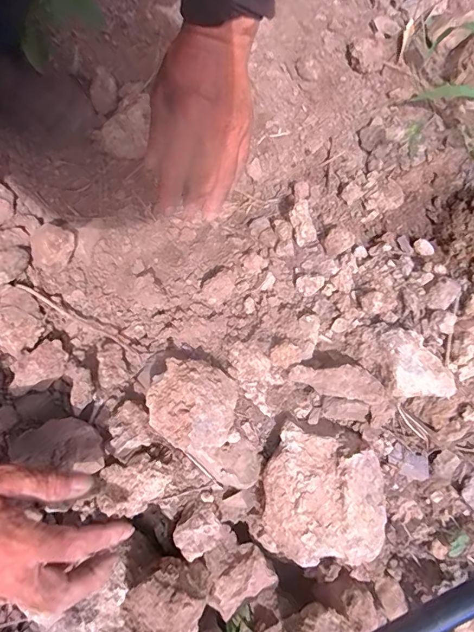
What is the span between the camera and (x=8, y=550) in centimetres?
27.4

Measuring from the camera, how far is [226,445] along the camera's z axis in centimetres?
42.5

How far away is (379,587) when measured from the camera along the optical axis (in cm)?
59.3

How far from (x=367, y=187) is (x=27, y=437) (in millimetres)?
469

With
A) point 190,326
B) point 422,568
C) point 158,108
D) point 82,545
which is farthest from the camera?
point 422,568

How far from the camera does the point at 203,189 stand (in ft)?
1.163

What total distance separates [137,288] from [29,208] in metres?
0.184

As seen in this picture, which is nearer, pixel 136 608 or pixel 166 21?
pixel 136 608

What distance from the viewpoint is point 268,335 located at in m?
0.451

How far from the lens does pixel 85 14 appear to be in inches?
17.06

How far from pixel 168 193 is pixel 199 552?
0.349 m

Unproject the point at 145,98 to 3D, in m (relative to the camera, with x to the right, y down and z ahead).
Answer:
(-0.123, -0.294, 0.547)

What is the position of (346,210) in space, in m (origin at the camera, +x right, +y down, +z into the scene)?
(0.134, -0.129, 0.494)

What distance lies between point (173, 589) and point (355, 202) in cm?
45.5

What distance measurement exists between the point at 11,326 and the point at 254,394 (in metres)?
0.273

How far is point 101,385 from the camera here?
1.426ft

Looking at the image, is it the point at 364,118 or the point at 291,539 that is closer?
the point at 291,539

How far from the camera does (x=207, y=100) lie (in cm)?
31.5

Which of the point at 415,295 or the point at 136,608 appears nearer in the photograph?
the point at 136,608

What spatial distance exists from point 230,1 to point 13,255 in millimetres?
328

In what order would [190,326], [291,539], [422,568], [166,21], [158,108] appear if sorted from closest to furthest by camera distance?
[158,108]
[291,539]
[190,326]
[422,568]
[166,21]

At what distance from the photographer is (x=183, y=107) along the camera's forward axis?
31.5cm

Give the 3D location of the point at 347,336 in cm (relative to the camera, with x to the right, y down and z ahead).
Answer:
(12.3, 2.3, 45.1)
